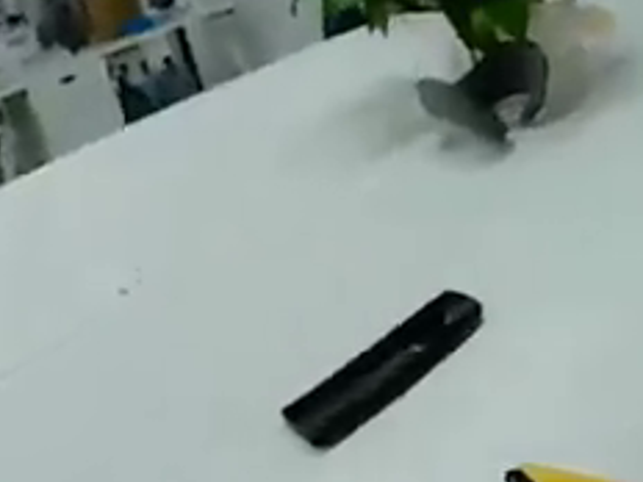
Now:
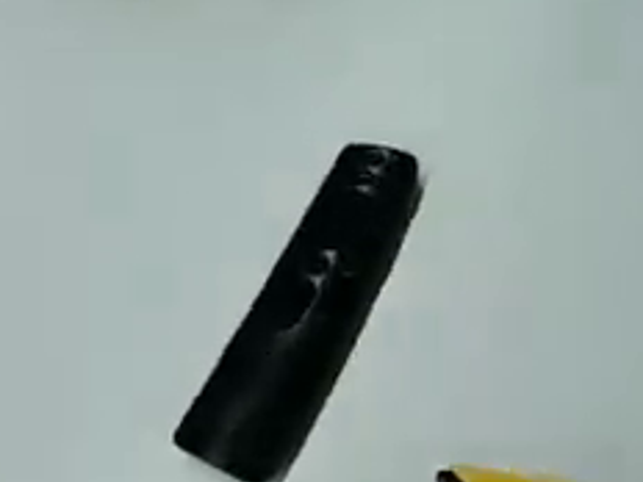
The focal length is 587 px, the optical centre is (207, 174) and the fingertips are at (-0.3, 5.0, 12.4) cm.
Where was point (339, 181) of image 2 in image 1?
[431, 310]
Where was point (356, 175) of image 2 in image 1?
[444, 309]
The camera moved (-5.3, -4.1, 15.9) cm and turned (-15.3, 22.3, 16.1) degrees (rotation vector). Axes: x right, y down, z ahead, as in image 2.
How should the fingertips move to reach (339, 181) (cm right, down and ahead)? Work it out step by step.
Match in image 1: (431, 310)
Lens distortion: too large to triangulate
Depth ≈ 24.4 cm
Right of the camera = (x − centre x) × depth / focal length = (339 − 207) × 24.4 / 587 = 5.5 cm
Down from the camera = (y − centre y) × depth / focal length = (181 − 174) × 24.4 / 587 = 0.3 cm
Offset = (right, down, depth) − fingertips = (5.5, 0.3, 24.4) − (-0.3, 5.0, 12.4) = (5.8, -4.7, 12.0) cm
If I closed now, would that point be between the fingertips? no
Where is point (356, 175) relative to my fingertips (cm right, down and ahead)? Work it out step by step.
Match in image 1: (444, 309)
Lens distortion: too large to triangulate
Depth ≈ 24.2 cm
Right of the camera ≈ 6.3 cm
Down from the camera ≈ 0.1 cm
Offset = (right, down, depth) − fingertips = (6.3, 0.1, 24.2) − (-0.3, 5.0, 12.4) = (6.6, -4.9, 11.8) cm
If I closed now, would that point be between the fingertips? no
